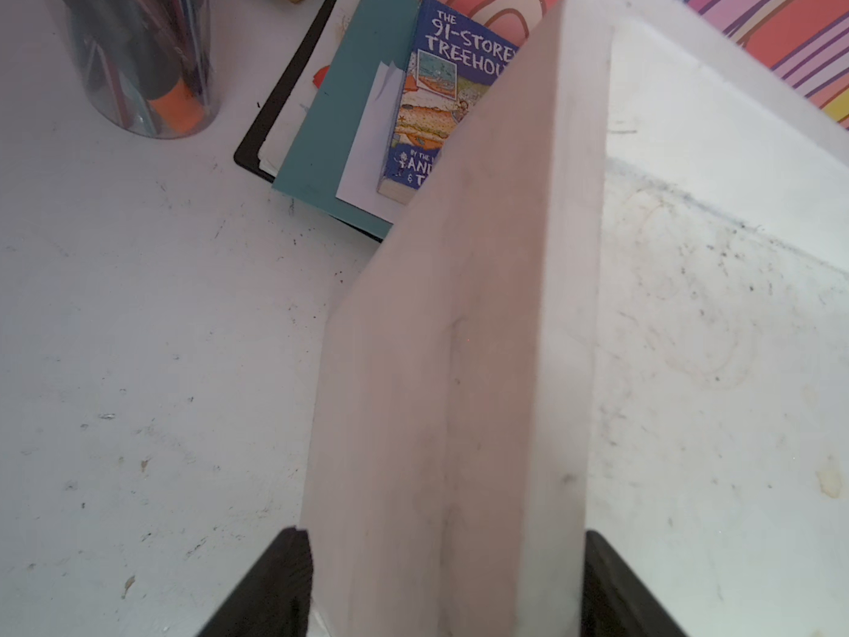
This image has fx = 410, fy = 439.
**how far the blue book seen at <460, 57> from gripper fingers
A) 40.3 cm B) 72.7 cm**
A)

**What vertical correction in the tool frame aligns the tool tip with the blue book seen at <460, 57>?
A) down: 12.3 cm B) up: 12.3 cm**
B)

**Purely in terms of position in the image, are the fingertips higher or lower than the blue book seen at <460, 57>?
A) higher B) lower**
B)

